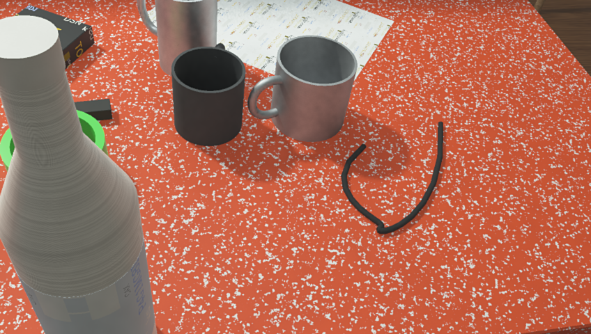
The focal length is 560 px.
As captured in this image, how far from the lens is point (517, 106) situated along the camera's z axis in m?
0.728

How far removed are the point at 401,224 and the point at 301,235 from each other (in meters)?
0.103

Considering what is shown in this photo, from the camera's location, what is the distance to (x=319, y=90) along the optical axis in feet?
1.909

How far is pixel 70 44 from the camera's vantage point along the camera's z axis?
66.2 cm

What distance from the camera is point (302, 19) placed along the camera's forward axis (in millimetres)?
802

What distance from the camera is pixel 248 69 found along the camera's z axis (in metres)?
0.712

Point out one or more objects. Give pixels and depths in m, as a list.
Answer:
- bottle [66, 200]: 0.280 m
- mug [304, 99]: 0.594 m

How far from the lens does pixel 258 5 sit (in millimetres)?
812

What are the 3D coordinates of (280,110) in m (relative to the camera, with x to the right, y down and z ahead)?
(-0.017, -0.062, 0.625)

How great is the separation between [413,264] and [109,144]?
1.113ft

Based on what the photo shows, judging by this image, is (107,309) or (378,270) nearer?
(107,309)

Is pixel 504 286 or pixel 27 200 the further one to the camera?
pixel 504 286

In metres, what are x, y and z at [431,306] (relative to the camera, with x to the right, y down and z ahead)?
(0.124, 0.128, 0.516)

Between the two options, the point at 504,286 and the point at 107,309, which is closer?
the point at 107,309

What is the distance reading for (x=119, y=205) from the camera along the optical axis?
12.04 inches

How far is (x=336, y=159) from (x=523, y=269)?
22.2cm

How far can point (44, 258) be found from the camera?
0.292 m

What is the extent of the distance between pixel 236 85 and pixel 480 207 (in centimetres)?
29.0
